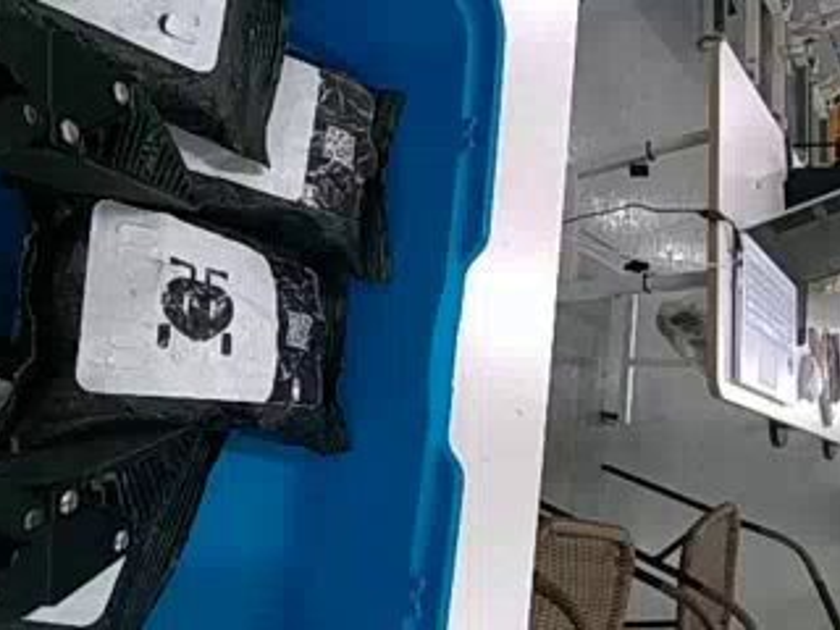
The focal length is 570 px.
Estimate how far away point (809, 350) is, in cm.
118.3
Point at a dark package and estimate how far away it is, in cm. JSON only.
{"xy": [182, 326], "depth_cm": 17.2}
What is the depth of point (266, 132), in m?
0.20
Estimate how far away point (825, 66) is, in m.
4.21
